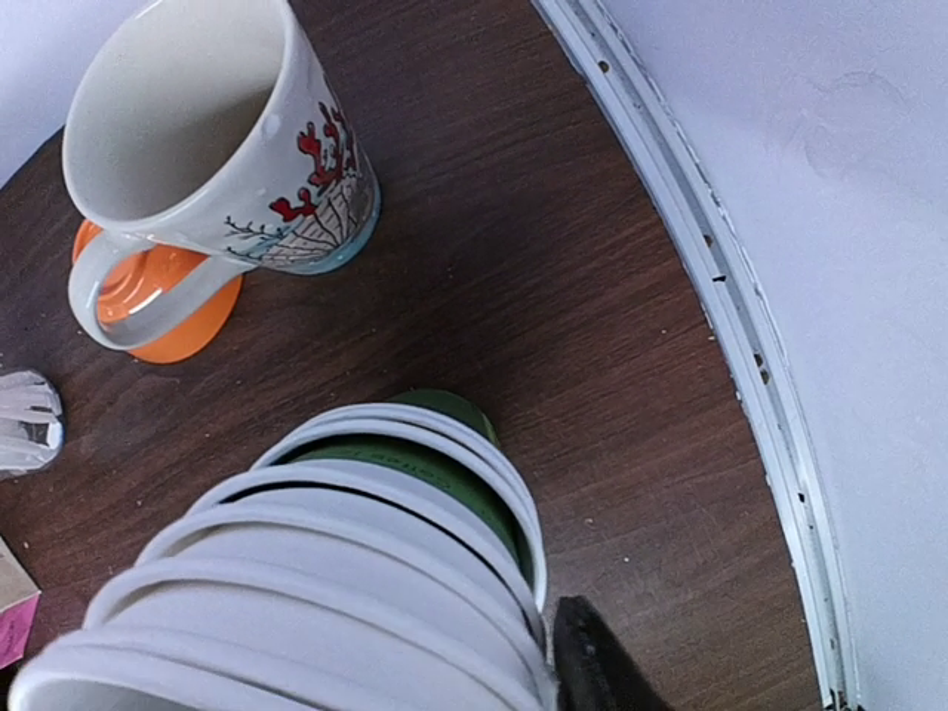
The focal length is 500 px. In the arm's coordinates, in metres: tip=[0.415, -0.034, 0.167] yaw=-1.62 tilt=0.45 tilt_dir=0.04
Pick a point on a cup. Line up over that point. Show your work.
Cup: at (209, 144)
Where the gripper would land: (501, 473)
Error right in the picture ≈ -0.117 m
Error up in the picture ≈ 0.149 m
Picture right, in the arm's axes = (cos(yaw), sin(yaw)) = (cos(-1.62), sin(-1.62)) = (-0.049, -0.999)
Picture up, in the arm's axes = (-sin(yaw), cos(yaw)) = (0.999, -0.049)
Move = error right × picture right + error up × picture up = -0.117 × (-0.049, -0.999) + 0.149 × (0.999, -0.049) = (0.155, 0.110) m
Target = tip + move = (0.415, -0.034) + (0.155, 0.110) = (0.570, 0.076) m
Distance to move = √(0.155² + 0.110²) = 0.190 m
Lined up to begin with (within 0.02 m)? 0.190 ≥ 0.02, so no
